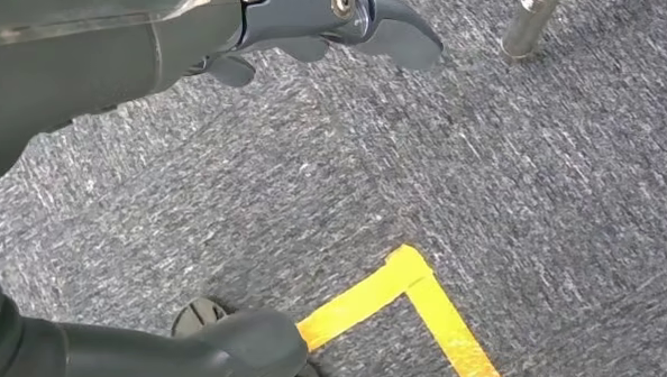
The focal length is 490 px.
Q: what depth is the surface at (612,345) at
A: 52.5 cm, roughly.
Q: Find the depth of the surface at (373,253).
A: Maybe 56.6 cm.
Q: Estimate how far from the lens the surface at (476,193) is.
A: 55.8 cm or so.
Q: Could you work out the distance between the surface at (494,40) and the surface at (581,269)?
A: Close to 27.7 cm.
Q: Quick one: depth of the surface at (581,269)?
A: Close to 53.7 cm.
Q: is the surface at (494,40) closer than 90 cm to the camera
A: Yep
